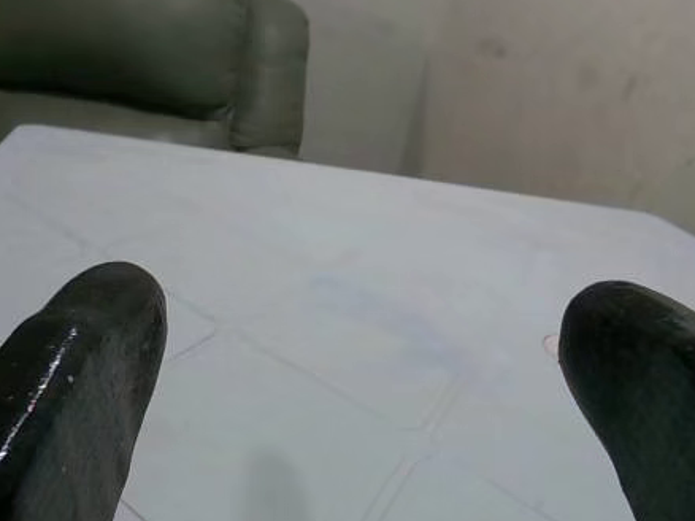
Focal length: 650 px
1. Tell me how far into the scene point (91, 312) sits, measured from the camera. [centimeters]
7.9 centimeters.
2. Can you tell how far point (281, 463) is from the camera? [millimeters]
252 millimeters.
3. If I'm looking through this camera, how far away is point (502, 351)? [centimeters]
38.8 centimeters.
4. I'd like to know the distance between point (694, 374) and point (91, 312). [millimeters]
71 millimeters.
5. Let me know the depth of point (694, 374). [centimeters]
7.4 centimeters.
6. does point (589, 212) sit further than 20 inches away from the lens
Yep.
